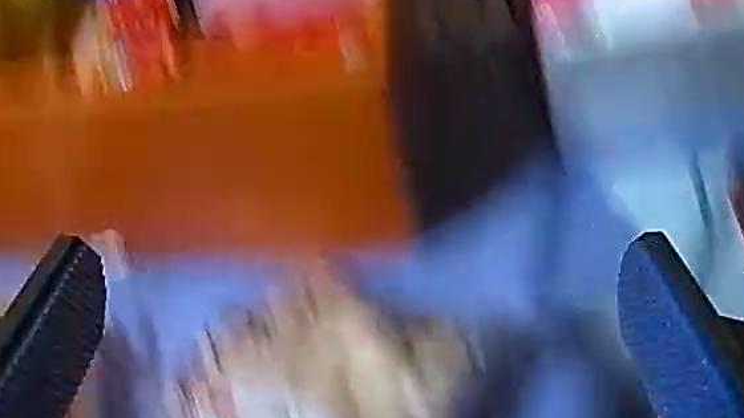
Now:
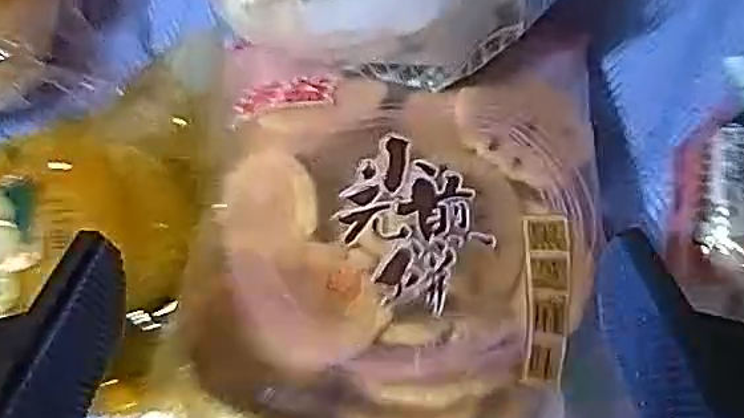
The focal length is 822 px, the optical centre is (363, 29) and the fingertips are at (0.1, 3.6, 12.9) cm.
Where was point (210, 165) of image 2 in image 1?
out of view
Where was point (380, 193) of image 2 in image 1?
out of view
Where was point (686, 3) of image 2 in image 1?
[552, 407]
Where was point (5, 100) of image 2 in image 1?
out of view
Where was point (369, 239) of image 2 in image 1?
out of view
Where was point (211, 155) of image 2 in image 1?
out of view
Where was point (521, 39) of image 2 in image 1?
out of view
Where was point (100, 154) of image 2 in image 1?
out of view
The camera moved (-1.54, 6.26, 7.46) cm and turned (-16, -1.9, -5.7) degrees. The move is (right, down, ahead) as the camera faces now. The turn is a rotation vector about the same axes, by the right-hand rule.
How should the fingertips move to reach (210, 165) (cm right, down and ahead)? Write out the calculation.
In image 1: out of view, so can't triangulate
Depth ≈ 14.7 cm
Right of the camera = (x - centre x) × depth / focal length = (210 - 363) × 14.7 / 822 = -2.7 cm
Down from the camera = (y - centre y) × depth / focal length = (165 - 29) × 14.7 / 822 = 2.4 cm
Offset = (right, down, depth) - fingertips = (-2.7, 2.4, 14.7) - (0.1, 3.6, 12.9) = (-2.8, -1.2, 1.8) cm
Between the fingers? no
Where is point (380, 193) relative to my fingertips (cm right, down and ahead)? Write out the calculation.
In image 1: out of view, so can't triangulate
Depth ≈ 13.5 cm
Right of the camera = (x - centre x) × depth / focal length = (380 - 363) × 13.5 / 822 = 0.3 cm
Down from the camera = (y - centre y) × depth / focal length = (193 - 29) × 13.5 / 822 = 2.7 cm
Offset = (right, down, depth) - fingertips = (0.3, 2.7, 13.5) - (0.1, 3.6, 12.9) = (0.2, -0.9, 0.6) cm
Between the fingers? maybe
